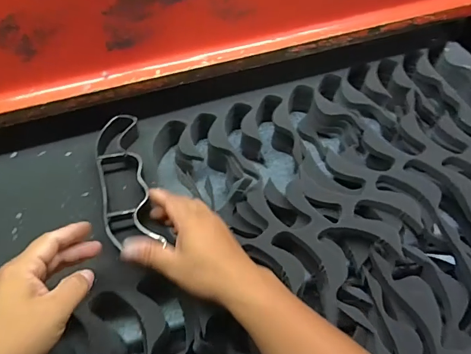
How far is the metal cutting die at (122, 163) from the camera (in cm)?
47.3
